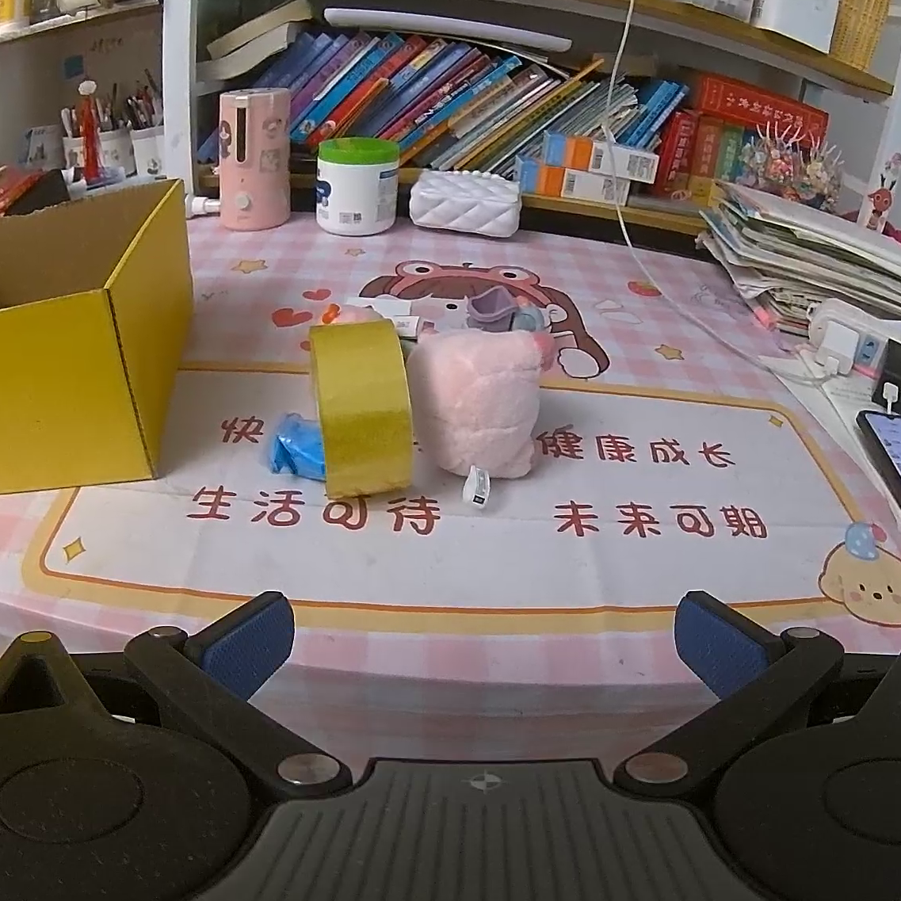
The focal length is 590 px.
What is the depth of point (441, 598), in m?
0.273
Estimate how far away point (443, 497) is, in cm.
32.4
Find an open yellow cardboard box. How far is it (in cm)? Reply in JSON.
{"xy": [20, 374], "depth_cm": 23.1}
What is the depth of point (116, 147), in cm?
74.0
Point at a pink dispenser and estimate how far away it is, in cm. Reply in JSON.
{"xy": [255, 160], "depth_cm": 55.9}
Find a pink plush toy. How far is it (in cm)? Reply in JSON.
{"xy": [479, 406], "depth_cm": 29.5}
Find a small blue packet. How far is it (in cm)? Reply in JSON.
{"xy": [297, 445], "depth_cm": 30.1}
